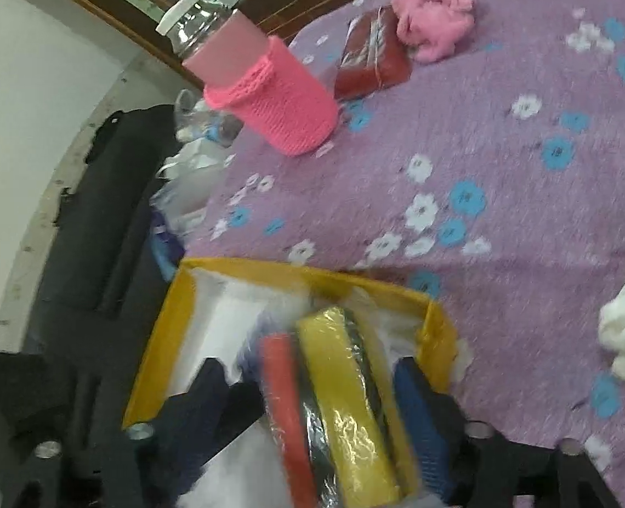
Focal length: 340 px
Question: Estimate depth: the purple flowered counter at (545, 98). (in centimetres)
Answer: 16.3

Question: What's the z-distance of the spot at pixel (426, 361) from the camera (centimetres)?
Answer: 12.3

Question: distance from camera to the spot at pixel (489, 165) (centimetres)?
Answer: 17.4

